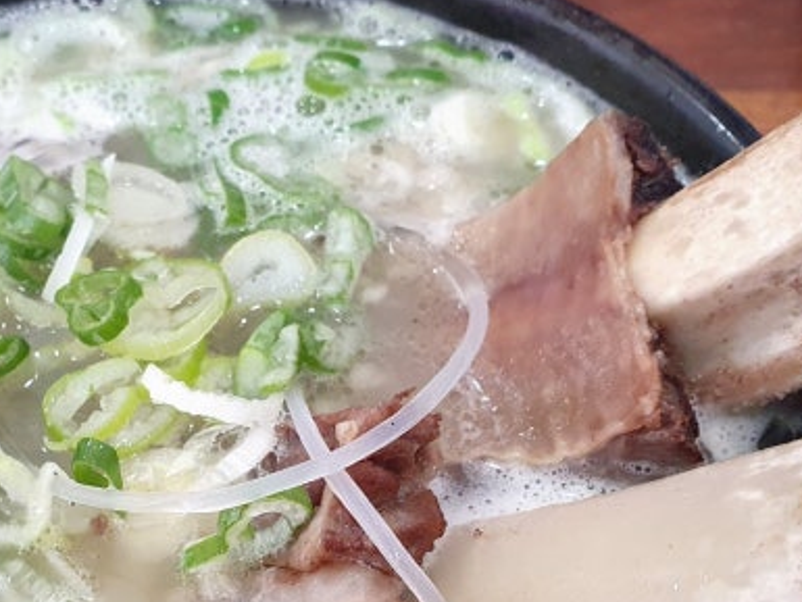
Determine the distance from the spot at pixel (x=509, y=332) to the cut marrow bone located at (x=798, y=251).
4.7 cm

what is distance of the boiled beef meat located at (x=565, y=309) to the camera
24.4 cm

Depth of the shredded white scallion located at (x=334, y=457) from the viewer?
23.3 cm

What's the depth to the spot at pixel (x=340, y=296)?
27.1 cm

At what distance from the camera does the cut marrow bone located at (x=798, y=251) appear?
21.6 cm

